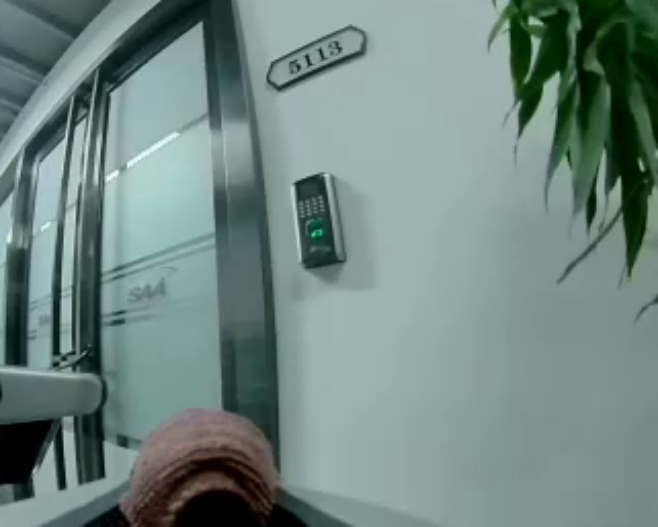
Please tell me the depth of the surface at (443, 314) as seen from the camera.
Its depth is about 55.9cm.
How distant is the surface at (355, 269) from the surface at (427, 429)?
roughly 31.3cm
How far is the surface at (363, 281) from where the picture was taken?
It's roughly 61.6cm from the lens.
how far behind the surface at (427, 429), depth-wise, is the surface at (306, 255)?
by 11.7cm
